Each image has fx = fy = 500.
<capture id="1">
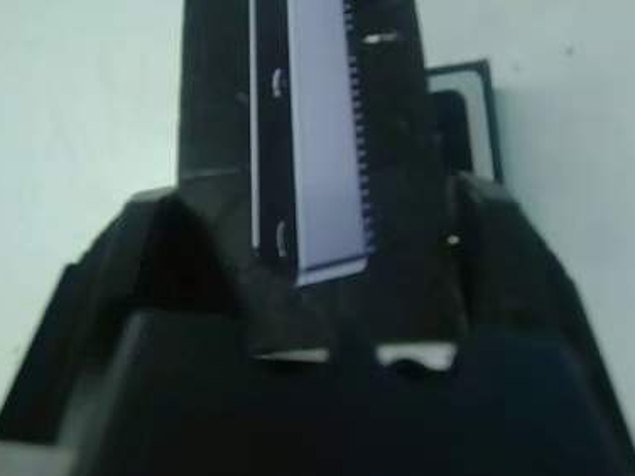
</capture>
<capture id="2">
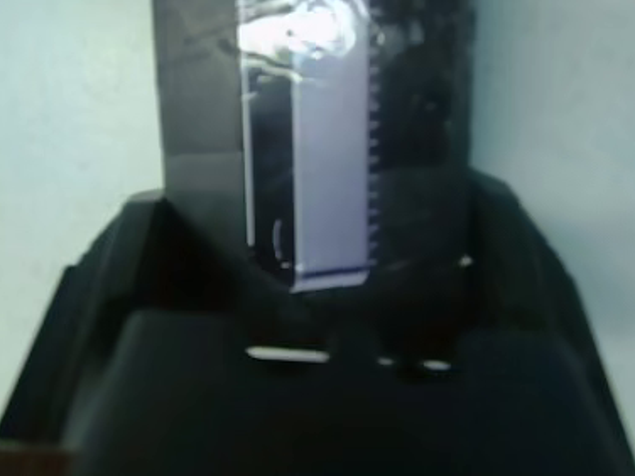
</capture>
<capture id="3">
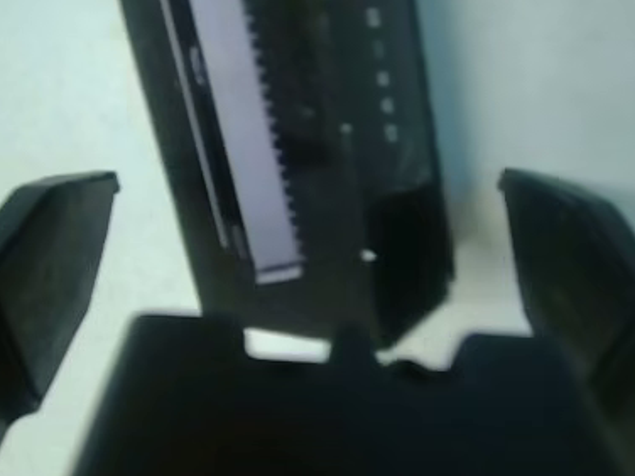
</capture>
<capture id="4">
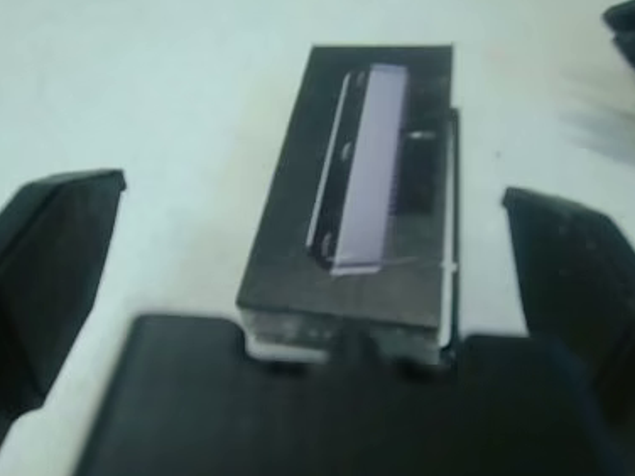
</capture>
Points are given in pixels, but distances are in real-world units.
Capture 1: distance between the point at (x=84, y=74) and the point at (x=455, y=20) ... 20.0 cm.
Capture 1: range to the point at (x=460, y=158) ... 19.0 cm.
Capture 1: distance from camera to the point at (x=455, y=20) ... 22.1 cm.
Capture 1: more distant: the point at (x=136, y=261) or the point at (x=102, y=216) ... The point at (x=102, y=216).
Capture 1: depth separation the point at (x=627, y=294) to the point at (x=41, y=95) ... 9.3 cm.
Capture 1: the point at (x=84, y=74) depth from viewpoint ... 27.6 cm.
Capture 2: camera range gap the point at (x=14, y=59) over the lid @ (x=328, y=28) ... 3.9 cm.
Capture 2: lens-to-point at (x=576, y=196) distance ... 13.1 cm.
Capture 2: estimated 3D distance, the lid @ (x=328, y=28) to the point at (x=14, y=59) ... 8.9 cm.
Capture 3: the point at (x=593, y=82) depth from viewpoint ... 10.6 cm.
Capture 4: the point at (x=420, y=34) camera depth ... 27.8 cm.
